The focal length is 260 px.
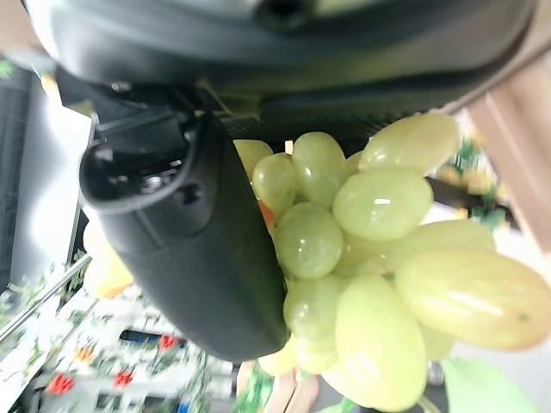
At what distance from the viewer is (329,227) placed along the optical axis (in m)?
0.085

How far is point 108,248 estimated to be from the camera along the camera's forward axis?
0.092 metres

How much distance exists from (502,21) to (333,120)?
41 mm

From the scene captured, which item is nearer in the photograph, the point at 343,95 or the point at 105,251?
the point at 343,95

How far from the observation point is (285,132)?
93 millimetres

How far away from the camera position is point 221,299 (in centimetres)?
7.0

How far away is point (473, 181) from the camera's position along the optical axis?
0.360 metres

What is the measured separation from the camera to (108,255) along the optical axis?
0.313 ft

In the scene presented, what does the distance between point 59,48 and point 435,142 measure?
0.091m

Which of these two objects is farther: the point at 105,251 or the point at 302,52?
the point at 105,251

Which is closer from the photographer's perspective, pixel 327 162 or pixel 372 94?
pixel 372 94

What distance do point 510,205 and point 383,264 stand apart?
39.7 centimetres

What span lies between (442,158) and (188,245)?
7.7 centimetres

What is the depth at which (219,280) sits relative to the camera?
0.068 metres

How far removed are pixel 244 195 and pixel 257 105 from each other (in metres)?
0.022

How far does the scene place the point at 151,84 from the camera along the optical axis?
0.180 ft

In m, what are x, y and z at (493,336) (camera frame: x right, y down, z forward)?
(0.051, 0.029, 0.061)

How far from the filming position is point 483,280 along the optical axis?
0.062 metres

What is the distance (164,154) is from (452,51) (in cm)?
6.2

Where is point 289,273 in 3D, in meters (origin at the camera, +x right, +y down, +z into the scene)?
(0.005, 0.020, 0.086)

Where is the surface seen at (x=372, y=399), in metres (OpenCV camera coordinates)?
(0.027, 0.051, 0.072)
